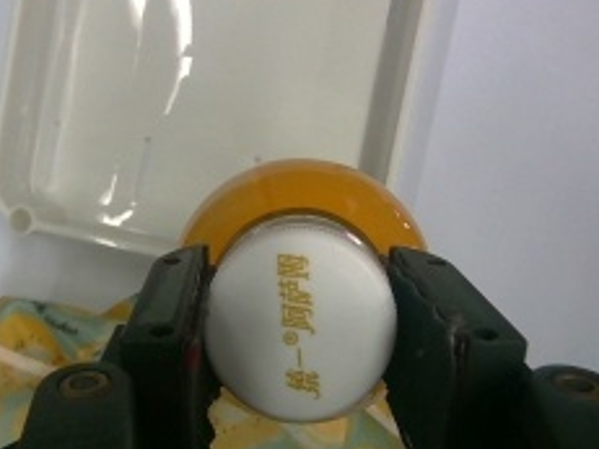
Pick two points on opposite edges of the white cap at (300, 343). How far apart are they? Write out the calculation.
Physical size ≈ 3.4 cm
Edges: (300, 219), (300, 421)
Apparent size = 421 − 219 = 202 px
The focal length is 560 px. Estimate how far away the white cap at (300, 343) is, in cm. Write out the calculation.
Distance = focal length × physical size ÷ apparent size = 560 × 3.4 ÷ 202 = 9.4 cm
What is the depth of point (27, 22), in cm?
29.1
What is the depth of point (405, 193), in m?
0.304
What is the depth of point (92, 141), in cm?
31.9
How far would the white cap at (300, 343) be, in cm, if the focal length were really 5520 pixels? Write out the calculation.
Distance = focal length × physical size ÷ apparent size = 5520 × 3.4 ÷ 202 = 92.9 cm
